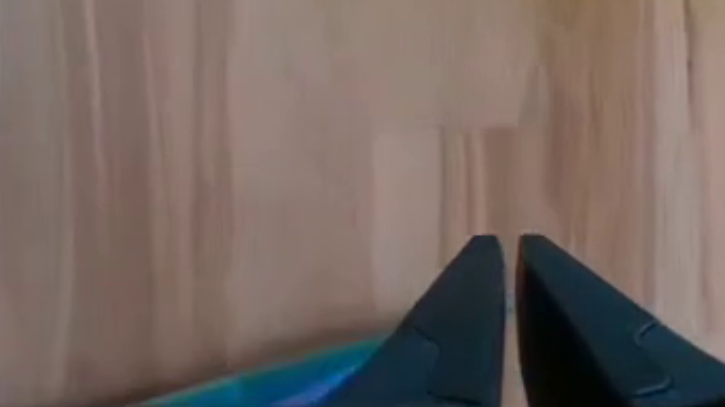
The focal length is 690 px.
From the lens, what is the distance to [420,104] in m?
0.17

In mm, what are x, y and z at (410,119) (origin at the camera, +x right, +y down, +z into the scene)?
(13, -22, 175)

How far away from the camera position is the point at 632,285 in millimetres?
181

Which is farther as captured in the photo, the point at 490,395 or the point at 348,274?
the point at 348,274

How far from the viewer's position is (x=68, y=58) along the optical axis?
6.66 inches

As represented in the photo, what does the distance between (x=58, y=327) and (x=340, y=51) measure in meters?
0.09

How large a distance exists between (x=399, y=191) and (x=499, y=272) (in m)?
0.09

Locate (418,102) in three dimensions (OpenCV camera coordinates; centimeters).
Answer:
(1.5, -2.6, 17.5)

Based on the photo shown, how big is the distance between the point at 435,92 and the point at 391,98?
12mm

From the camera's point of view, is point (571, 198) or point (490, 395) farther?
point (571, 198)

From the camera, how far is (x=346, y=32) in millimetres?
173

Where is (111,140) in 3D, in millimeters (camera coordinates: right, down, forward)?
(-59, -15, 170)

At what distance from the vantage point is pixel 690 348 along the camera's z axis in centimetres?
6.6

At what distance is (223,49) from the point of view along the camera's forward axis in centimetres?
17.1

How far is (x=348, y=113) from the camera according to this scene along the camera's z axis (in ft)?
0.57

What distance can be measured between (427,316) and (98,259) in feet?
0.38

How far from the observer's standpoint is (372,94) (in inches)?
6.85

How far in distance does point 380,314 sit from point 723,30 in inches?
4.85

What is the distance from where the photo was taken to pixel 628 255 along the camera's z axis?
0.18 m

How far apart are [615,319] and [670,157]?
0.12m

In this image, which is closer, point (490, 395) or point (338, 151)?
point (490, 395)
